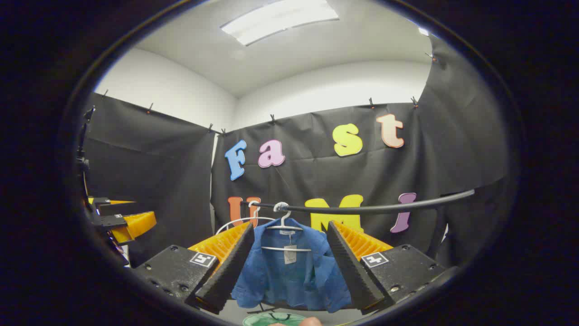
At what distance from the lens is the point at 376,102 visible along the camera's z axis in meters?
1.01

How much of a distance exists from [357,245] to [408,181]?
953 mm

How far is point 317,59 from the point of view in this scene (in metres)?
1.55

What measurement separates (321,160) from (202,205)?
0.91m

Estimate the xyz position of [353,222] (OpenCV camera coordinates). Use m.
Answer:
(0.378, 0.383, 0.752)

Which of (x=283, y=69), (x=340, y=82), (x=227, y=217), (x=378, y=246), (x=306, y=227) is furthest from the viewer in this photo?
(x=283, y=69)

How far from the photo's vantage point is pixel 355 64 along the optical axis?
1460 mm

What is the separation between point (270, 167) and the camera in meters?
1.01

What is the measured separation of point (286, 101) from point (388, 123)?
124.3 centimetres

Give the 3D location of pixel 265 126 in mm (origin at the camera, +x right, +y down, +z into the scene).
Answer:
(-196, -367, 1114)

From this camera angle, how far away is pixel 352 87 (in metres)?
1.36

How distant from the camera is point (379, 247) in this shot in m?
0.08

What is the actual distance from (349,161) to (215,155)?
3.514 feet

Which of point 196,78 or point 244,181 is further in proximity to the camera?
point 196,78

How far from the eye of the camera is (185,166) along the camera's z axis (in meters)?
0.84

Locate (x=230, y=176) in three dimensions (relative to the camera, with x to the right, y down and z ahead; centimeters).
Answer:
(-46.7, 8.6, 107.5)

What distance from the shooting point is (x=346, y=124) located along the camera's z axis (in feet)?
3.13

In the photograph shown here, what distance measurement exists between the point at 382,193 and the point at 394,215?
19.6cm

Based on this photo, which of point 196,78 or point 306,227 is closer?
point 306,227

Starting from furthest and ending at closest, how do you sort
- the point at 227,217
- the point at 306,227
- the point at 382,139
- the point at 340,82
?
the point at 340,82
the point at 227,217
the point at 382,139
the point at 306,227

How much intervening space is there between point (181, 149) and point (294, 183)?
884 millimetres

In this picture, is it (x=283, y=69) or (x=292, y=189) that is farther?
(x=283, y=69)

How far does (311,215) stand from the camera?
0.83 meters
